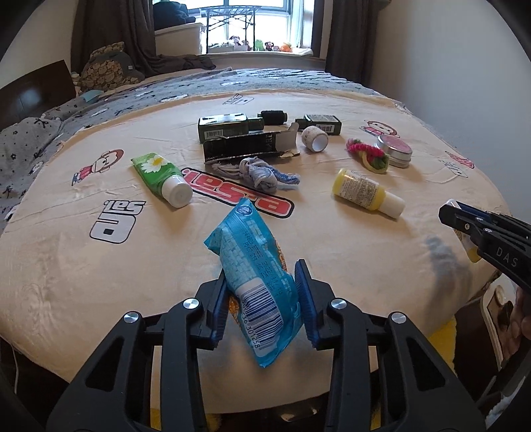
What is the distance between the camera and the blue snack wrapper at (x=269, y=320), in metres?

0.082m

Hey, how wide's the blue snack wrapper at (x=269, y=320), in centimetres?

2.8cm

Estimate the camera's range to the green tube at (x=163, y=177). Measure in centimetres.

20.6cm

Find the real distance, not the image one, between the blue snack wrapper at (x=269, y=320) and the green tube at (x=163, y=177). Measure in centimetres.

19.2cm

